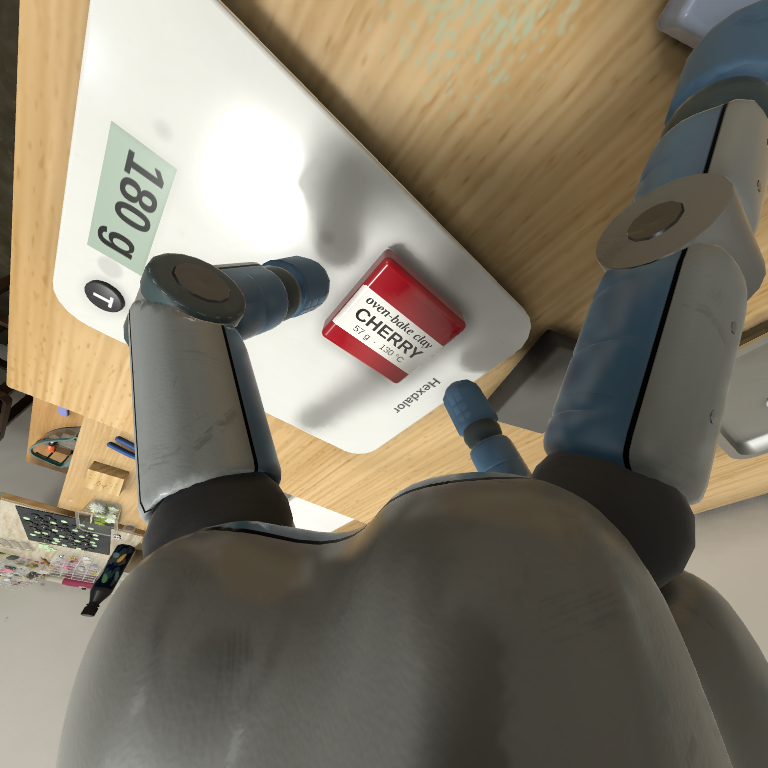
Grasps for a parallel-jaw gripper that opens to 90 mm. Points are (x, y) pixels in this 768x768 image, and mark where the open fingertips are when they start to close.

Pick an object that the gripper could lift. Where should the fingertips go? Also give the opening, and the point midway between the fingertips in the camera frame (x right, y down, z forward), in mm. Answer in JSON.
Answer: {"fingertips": [[333, 272], [441, 356]], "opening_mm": 77, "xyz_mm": [5, -35, 172]}

